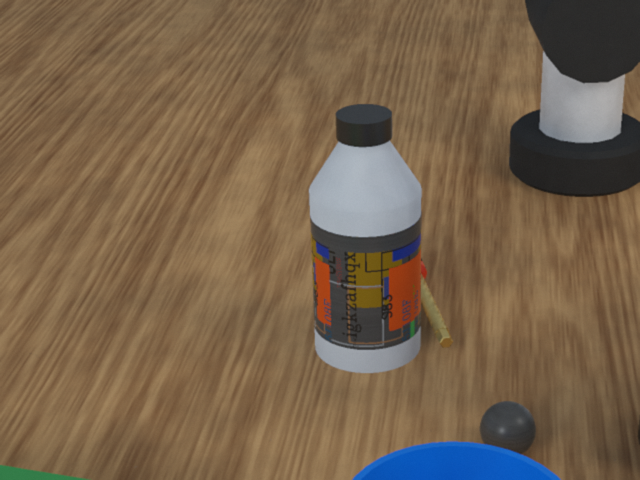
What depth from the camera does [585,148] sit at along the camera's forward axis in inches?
34.73

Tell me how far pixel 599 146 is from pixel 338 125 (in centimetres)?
29.9

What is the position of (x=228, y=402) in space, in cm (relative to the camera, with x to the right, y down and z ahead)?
(-4.9, 8.8, 67.2)

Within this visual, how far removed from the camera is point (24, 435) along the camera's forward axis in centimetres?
65.1

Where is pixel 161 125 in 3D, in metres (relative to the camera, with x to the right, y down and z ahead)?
(-0.133, -0.096, 1.046)

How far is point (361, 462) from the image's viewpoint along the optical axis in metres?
0.621

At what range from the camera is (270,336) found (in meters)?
0.732

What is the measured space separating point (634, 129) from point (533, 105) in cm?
16.0

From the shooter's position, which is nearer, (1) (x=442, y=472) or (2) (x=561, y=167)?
(1) (x=442, y=472)

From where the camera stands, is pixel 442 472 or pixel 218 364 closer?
pixel 442 472

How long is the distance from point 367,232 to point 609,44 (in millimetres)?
288

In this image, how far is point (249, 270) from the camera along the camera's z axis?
0.808 meters

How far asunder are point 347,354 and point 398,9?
715 mm

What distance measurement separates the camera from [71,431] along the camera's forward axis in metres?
0.652

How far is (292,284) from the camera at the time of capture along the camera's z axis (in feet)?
2.588

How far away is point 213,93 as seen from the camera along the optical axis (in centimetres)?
111.3

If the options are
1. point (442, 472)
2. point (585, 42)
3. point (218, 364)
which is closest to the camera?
point (442, 472)
